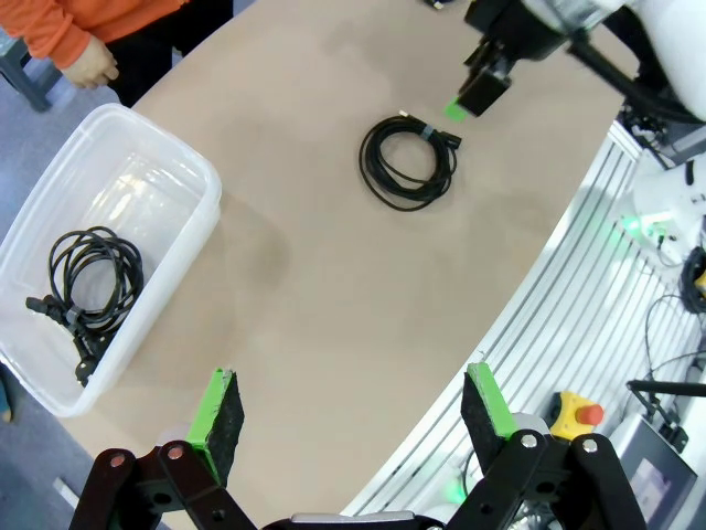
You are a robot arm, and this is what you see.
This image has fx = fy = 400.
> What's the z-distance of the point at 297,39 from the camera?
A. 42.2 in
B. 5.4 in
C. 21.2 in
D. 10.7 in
C
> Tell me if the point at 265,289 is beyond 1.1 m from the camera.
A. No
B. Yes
A
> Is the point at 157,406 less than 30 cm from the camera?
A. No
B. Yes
A
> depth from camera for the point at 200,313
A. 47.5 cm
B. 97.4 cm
A
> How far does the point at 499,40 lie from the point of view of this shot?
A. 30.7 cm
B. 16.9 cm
A
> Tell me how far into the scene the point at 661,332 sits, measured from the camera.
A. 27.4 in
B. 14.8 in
A
